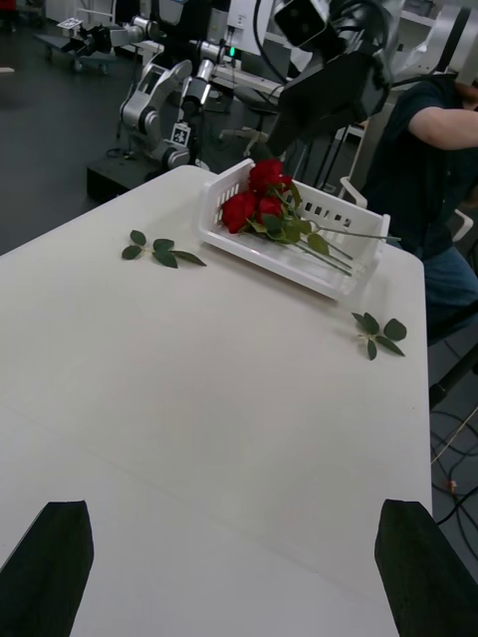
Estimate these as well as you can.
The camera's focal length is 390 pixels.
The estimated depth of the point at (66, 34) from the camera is 70.3in.
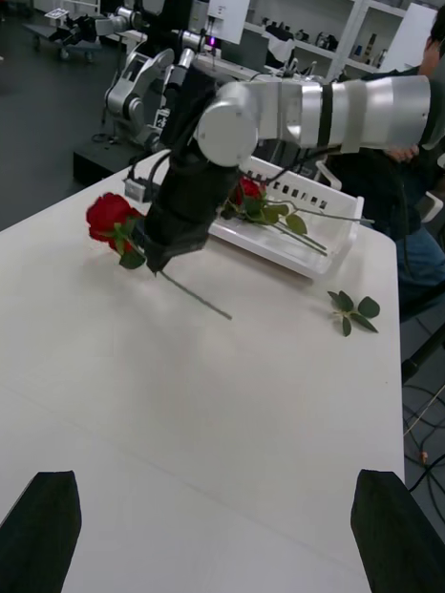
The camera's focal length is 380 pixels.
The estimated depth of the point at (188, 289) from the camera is 26.0in.
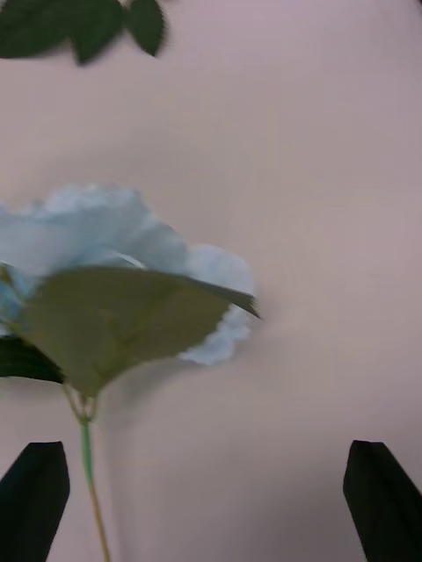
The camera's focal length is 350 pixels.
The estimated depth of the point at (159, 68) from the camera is 9.9in.
